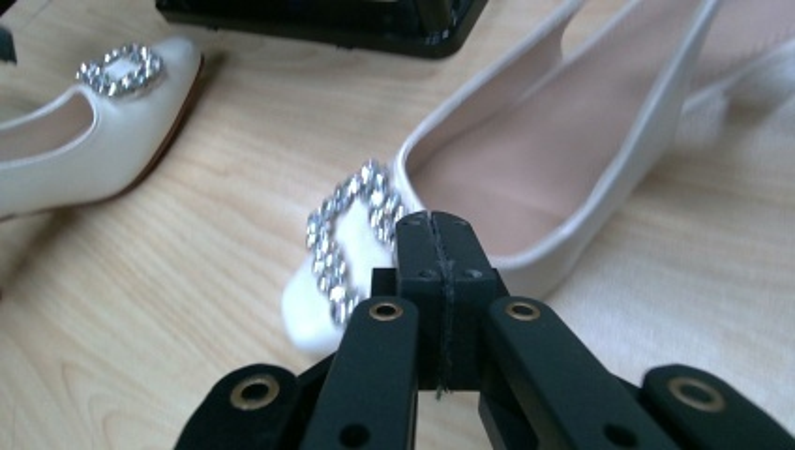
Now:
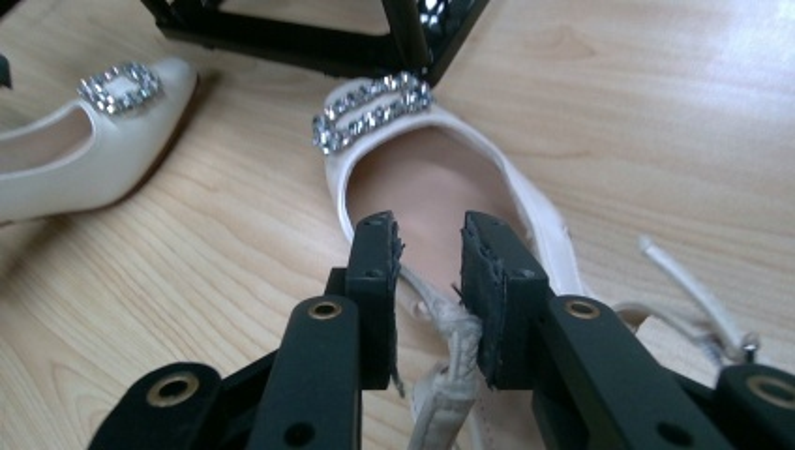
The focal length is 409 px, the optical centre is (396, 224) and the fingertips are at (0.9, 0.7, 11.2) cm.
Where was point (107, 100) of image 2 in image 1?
[108, 82]
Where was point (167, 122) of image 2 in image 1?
[172, 106]
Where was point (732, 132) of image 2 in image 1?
out of view
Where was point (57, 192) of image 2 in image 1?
[59, 182]
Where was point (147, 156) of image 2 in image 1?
[152, 142]
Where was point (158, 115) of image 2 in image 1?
[162, 97]
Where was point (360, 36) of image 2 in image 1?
[373, 3]
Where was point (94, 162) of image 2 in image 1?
[97, 148]
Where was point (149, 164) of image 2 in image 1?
[154, 150]
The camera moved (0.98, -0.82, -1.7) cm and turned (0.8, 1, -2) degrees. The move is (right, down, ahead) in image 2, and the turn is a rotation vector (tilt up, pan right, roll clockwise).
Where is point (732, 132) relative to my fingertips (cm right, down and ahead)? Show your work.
Same point in image 1: out of view, so can't triangulate
Depth ≈ 17.4 cm
Right of the camera = (x − centre x) × depth / focal length = (732 − 396) × 17.4 / 409 = 14.3 cm
Down from the camera = (y − centre y) × depth / focal length = (132 − 224) × 17.4 / 409 = -3.9 cm
From the fingertips = (right, down, depth) − fingertips = (14.3, -3.9, 17.4) − (0.9, 0.7, 11.2) = (13.4, -4.6, 6.2) cm
Would the fingertips close on that exact spot? no
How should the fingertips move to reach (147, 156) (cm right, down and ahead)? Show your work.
Same point in image 1: (152, 142)
Lens distortion: small
Corrected for the turn = (152, 142) rotated by (-0.8, -1, 2) degrees = (146, 138)
Disparity in y = 138 − 156 = -18 px
Pixels from centre = 138 − 224 = -86 px
Depth = (focal length × move down − pixels from centre × move ahead) / disparity = (409 × (-0.82) − (-86) × (-1.7)) / (-18) = (-335.38 − 146.2) / (-18) = -481.58 / (-18) = 26.8 cm
Right of the camera ≈ -16.5 cm
Down from the camera ≈ -4.5 cm
From the fingertips = (right, down, depth) − fingertips = (-16.5, -4.5, 26.8) − (0.9, 0.7, 11.2) = (-17.4, -5.2, 15.6) cm
Would the fingertips close on that exact spot? no
